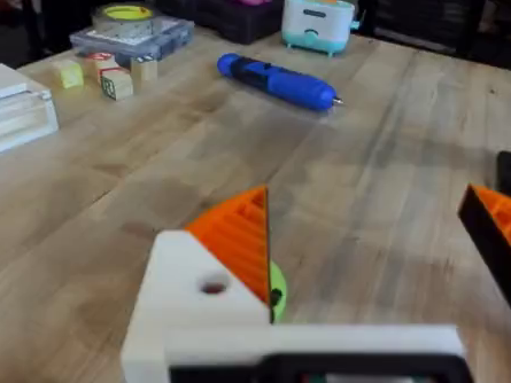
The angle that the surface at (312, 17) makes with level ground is 86°.
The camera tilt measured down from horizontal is 38°.
